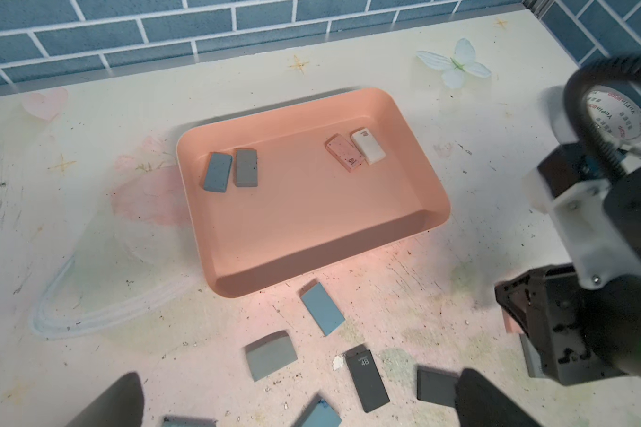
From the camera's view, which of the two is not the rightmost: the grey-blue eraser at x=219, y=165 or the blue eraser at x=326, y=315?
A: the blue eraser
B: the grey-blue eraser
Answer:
B: the grey-blue eraser
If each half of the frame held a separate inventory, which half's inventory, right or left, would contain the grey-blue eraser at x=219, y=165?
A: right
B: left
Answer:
B: left
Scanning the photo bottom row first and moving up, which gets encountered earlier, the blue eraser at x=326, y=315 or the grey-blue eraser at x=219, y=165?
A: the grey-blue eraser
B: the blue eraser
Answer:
B: the blue eraser
